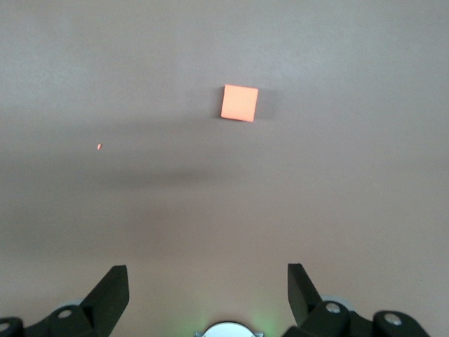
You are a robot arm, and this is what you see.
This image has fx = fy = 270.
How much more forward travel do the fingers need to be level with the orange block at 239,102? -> 35.5 centimetres
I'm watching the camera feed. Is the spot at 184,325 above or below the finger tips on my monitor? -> below
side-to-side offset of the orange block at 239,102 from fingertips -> right by 3.9 centimetres
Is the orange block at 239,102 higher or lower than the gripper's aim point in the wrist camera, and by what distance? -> up by 14.3 centimetres
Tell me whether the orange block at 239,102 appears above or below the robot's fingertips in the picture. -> above
